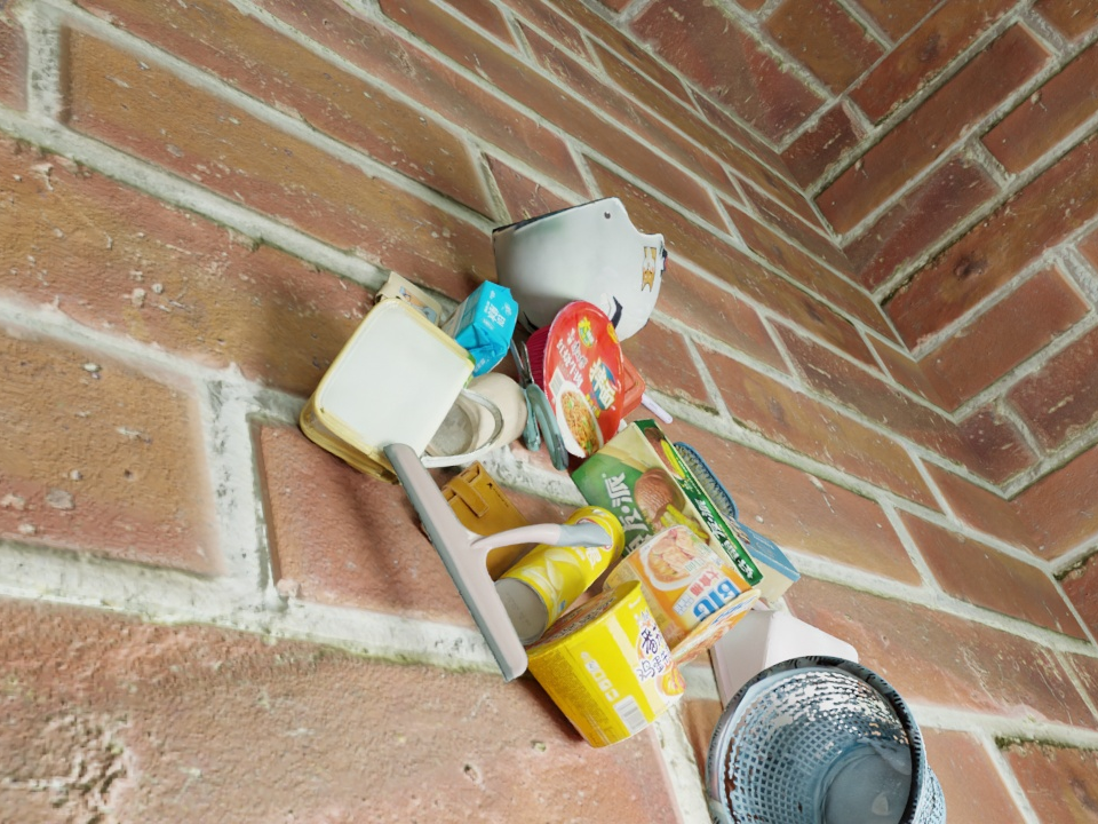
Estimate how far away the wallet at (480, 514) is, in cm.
107.0
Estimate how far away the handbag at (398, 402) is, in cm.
103.0
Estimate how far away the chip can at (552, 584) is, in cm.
107.9
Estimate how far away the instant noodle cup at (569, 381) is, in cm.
130.3
